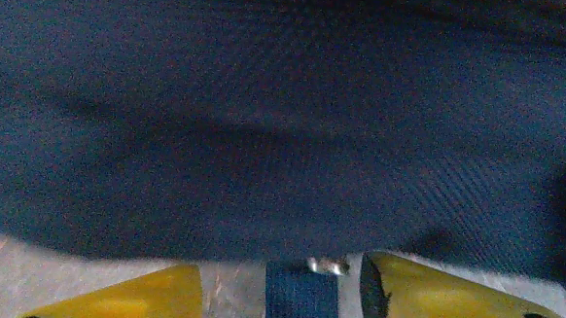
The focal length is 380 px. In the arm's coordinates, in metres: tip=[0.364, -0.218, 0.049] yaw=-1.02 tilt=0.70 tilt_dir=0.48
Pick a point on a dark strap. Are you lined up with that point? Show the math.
Dark strap: pixel (300, 297)
Spot straight below the gripper: (275, 262)
Error right in the picture: about 0.008 m
Error up in the picture: about -0.011 m
Picture right, in the arm's axes = (cos(yaw), sin(yaw)) = (cos(-1.02), sin(-1.02)) = (0.523, -0.852)
Picture up, in the arm's axes = (-sin(yaw), cos(yaw)) = (0.852, 0.523)
Move = error right * picture right + error up * picture up = 0.008 * (0.523, -0.852) + (-0.011) * (0.852, 0.523) = (-0.005, -0.013) m
Goal = tip + move = (0.364, -0.218) + (-0.005, -0.013) = (0.359, -0.231) m
Length of the move = sqrt((-0.005)^2 + (-0.013)^2) = 0.014 m
Lined up (within 0.02 m)? 0.014 < 0.02, so yes
